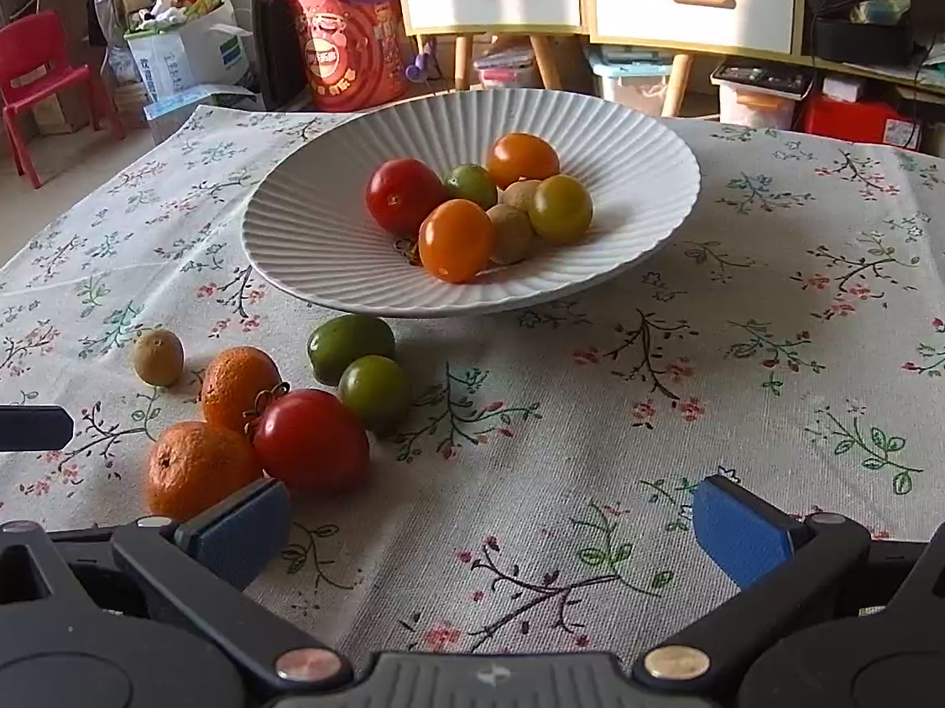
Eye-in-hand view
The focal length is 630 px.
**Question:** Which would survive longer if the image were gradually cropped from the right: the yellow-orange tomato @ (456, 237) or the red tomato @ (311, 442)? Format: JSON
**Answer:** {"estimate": "the red tomato"}

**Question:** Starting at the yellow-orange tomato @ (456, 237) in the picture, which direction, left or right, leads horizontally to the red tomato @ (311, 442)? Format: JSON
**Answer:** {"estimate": "left"}

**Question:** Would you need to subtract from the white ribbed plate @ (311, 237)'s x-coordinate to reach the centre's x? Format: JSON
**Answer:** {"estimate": "no"}

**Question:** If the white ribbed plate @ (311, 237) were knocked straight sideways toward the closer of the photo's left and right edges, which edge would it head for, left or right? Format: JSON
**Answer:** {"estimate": "left"}

